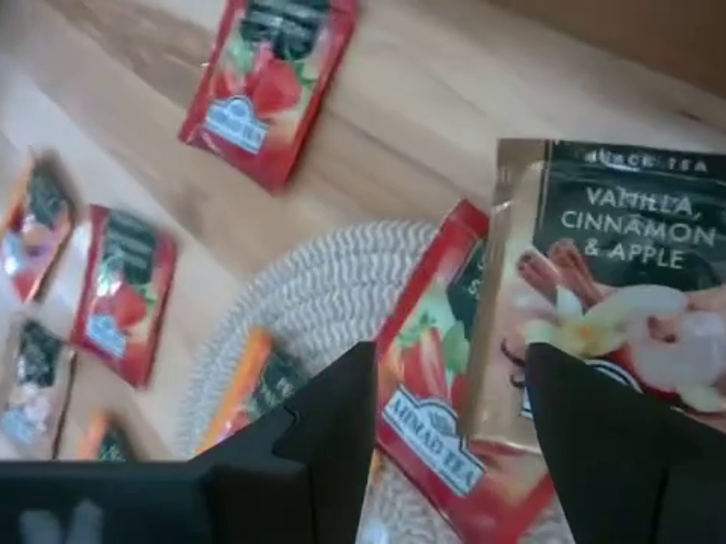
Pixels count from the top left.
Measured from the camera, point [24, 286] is 31 cm away.
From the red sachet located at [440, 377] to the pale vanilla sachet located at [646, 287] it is 6 cm.
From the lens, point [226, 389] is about 19 cm away.
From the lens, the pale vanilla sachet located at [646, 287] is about 10 cm away.
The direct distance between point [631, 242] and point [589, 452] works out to 5 cm.
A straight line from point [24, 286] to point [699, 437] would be 35 cm long.
